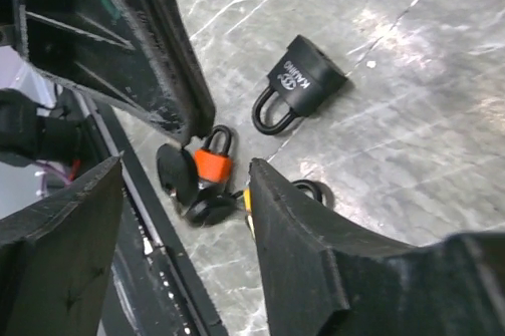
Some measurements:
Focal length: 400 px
Q: Taking the orange padlock at (214, 164) as the fixed target, in which direction, right or left, must the black padlock at (305, 76) travel within the frame?
[A] left [B] right
A: A
Q: For moving the orange padlock at (214, 164) to the black padlock at (305, 76), state the direction in the image: up or down.
[A] up [B] down
A: A
